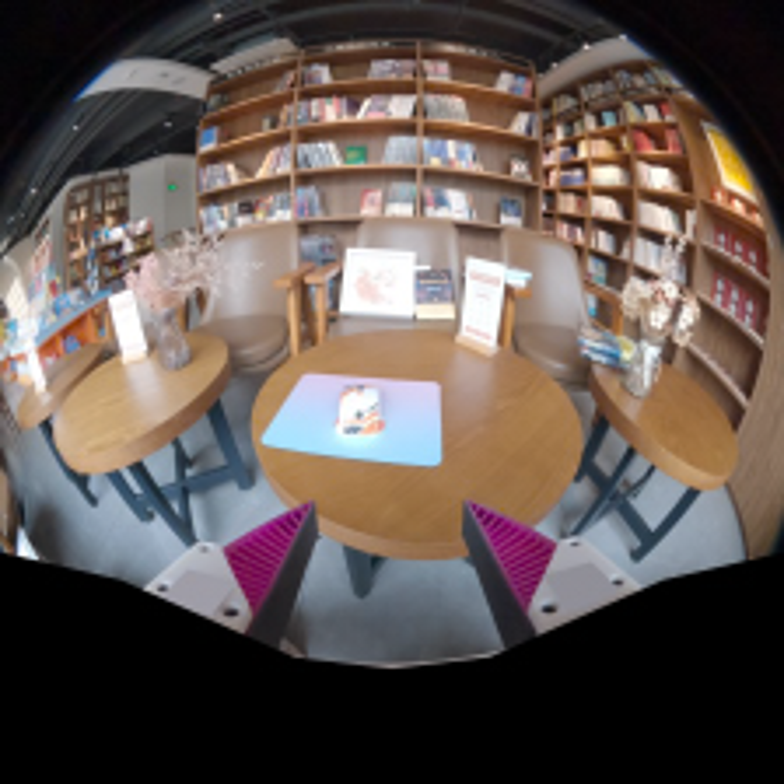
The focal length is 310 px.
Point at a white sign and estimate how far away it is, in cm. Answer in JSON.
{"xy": [376, 281], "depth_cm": 116.6}
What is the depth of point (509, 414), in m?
0.495
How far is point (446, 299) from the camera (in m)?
1.150
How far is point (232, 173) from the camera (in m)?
1.568
